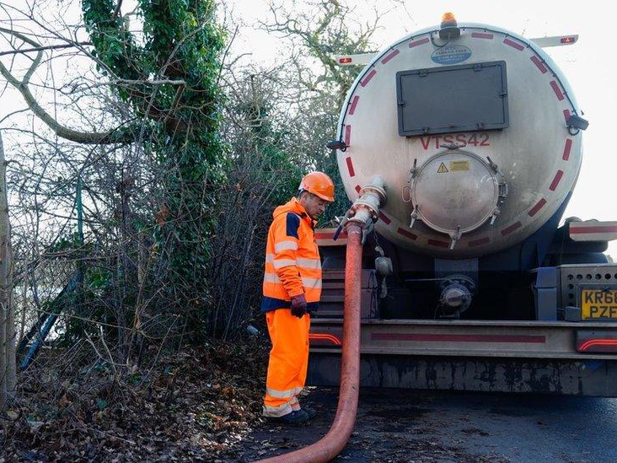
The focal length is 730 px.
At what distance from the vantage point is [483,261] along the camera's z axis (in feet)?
19.6

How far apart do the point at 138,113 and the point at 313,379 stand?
2749 mm

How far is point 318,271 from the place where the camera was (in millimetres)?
5307

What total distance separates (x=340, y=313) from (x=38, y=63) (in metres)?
2.92

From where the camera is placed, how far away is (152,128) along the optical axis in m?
6.16

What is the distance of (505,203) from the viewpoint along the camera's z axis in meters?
5.44

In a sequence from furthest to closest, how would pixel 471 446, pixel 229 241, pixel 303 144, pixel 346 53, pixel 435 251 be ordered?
pixel 346 53 > pixel 303 144 > pixel 229 241 > pixel 435 251 > pixel 471 446

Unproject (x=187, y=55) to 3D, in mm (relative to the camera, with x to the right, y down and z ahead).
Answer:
(-1163, -1694, 6943)

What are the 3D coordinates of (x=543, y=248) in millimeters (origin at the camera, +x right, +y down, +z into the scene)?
(1914, 138, 6041)

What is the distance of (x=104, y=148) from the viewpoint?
5.58 m

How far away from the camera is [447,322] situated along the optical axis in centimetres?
533

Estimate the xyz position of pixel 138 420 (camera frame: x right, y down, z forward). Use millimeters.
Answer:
(-1087, 1209, 4608)

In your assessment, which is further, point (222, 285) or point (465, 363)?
point (222, 285)

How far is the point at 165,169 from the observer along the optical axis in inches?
234

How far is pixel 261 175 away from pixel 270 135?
1.93 metres

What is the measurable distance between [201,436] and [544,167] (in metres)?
3.09

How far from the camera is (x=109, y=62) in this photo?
6.73m

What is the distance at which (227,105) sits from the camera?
7.84 meters

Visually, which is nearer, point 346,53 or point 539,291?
point 539,291

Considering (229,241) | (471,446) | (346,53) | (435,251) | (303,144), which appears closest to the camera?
(471,446)

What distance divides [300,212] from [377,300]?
0.94 metres

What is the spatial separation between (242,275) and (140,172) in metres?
2.30

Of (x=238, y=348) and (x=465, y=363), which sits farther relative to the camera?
(x=238, y=348)
